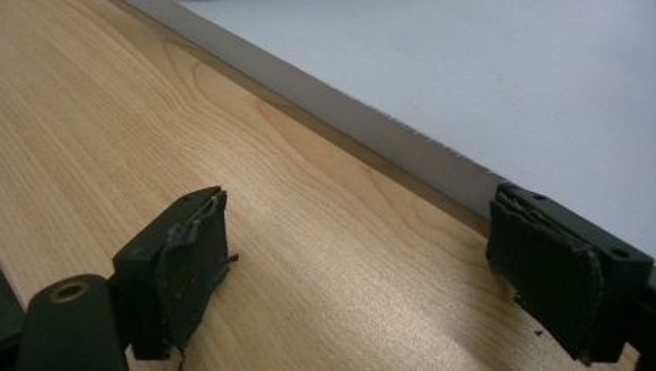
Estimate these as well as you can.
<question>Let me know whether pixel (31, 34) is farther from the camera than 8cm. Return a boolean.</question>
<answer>true</answer>
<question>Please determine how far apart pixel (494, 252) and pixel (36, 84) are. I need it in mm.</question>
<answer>It comes to 198mm.</answer>
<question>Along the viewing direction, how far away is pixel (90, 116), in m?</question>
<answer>0.140m.</answer>
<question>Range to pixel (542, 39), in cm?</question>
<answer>Approximately 13.3cm.</answer>
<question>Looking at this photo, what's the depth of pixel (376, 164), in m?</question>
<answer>I'd say 0.123m.</answer>
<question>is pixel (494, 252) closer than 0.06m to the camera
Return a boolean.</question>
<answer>false</answer>
